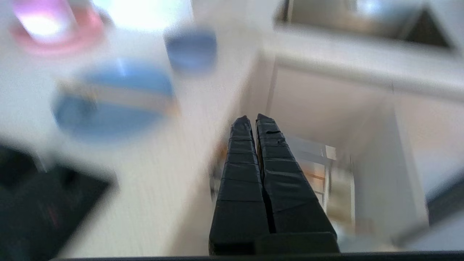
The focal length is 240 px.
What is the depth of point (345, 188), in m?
0.648
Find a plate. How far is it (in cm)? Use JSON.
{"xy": [112, 105], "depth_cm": 40.9}
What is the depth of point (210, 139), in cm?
37.2
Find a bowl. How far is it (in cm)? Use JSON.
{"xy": [191, 49], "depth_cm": 45.6}
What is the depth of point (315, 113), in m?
0.734
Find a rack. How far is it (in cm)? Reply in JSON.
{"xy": [319, 170], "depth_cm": 65.8}
